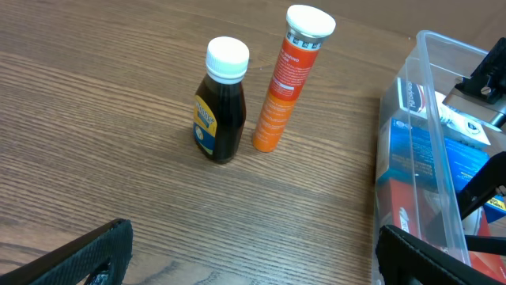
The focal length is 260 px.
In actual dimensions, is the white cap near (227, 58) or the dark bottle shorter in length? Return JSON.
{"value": "white cap"}

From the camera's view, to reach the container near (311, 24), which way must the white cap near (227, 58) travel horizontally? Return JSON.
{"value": "right"}

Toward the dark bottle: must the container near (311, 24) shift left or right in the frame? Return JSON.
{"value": "left"}

